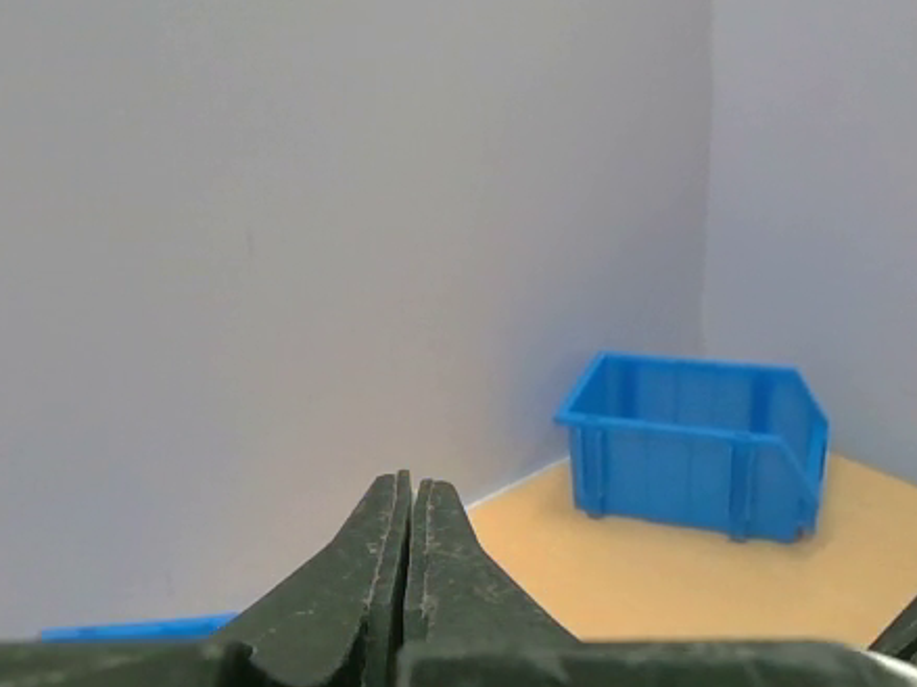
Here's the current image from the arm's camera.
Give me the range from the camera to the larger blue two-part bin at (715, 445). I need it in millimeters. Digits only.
713

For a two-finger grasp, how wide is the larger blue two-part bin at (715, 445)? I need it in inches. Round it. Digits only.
9

